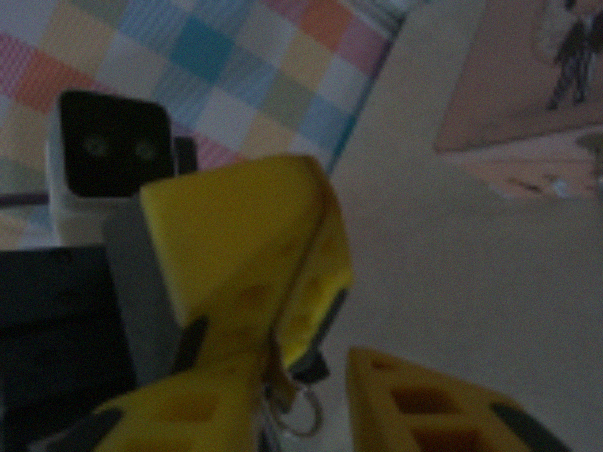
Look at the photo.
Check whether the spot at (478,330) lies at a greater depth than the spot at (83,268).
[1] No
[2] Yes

2

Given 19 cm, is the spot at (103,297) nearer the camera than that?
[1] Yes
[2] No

1

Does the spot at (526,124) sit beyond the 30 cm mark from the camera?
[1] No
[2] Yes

1

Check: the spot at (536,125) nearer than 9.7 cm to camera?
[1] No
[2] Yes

1

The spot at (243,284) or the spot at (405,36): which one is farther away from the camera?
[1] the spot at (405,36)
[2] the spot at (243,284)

1

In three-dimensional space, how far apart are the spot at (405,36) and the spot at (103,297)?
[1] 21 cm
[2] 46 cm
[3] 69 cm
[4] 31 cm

3

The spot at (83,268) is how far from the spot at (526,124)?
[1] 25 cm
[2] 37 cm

1

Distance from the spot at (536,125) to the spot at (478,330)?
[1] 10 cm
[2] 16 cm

2

